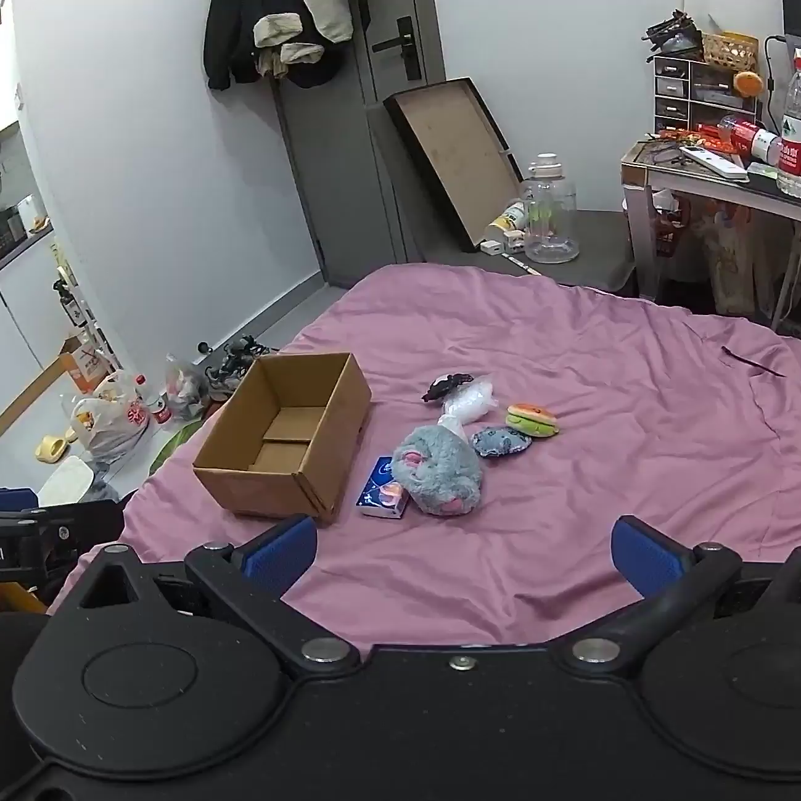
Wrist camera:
Hmm, which would you say is smaller in real life, the grey plush toy or the cardboard box at (275, 455)?
[A] the grey plush toy
[B] the cardboard box
A
The cardboard box at (275, 455) is where the grey plush toy has to end up. Which way does it move, left or right?
[A] right
[B] left
B
